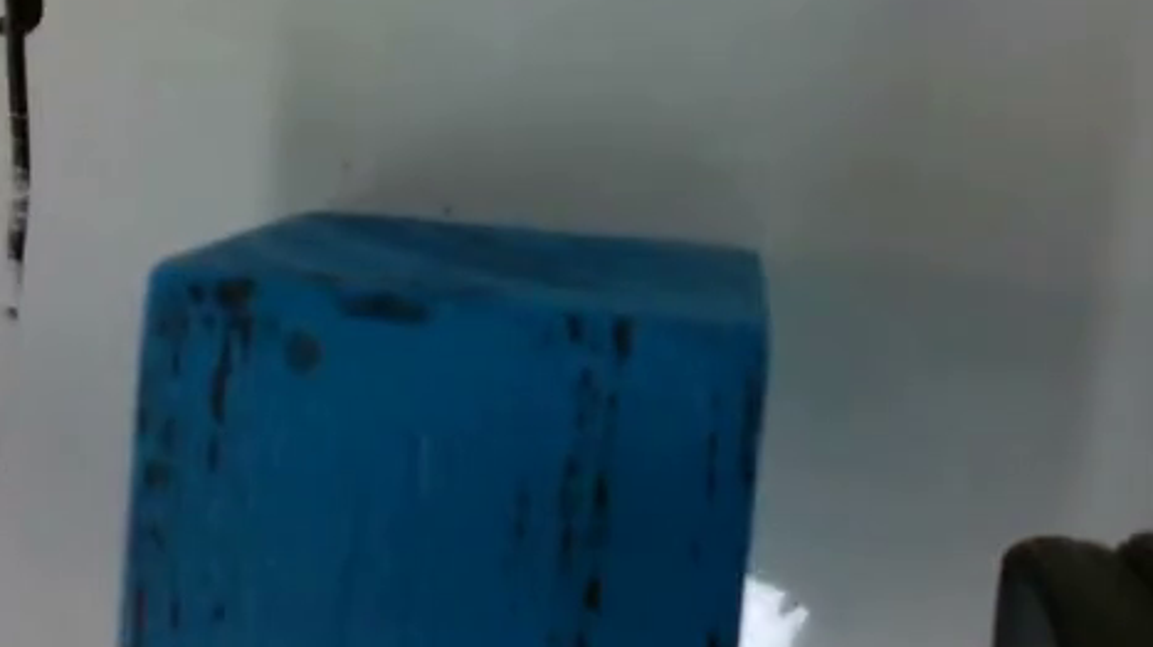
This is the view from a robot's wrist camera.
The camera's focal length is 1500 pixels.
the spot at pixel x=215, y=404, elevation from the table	51 mm
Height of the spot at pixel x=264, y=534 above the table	51 mm
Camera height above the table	166 mm
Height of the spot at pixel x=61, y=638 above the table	0 mm
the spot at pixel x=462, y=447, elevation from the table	51 mm
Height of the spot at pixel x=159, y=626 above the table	51 mm
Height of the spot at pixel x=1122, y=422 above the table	0 mm
